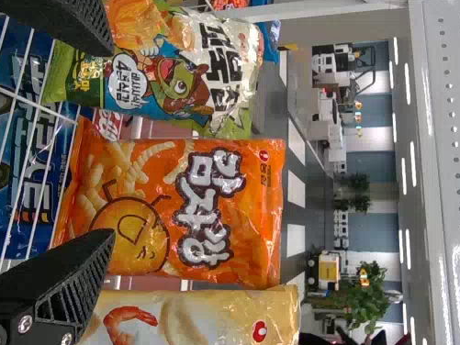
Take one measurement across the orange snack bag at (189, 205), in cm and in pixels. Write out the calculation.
Real size: about 21.7 cm
Edges: (66, 192), (280, 216)
Size in pixels = sqrt((280 - 66)^2 + (216 - 192)^2) = 215 px
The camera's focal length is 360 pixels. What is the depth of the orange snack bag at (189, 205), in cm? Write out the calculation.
Distance from the camera = focal length * real size / size in pixels = 360 * 21.7 / 215 = 36.3 cm
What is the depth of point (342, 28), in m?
2.30
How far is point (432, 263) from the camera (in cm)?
33.7
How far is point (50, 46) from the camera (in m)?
0.39
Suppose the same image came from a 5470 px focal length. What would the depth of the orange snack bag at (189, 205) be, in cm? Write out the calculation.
Distance from the camera = focal length * real size / size in pixels = 5470 * 21.7 / 215 = 552.1 cm
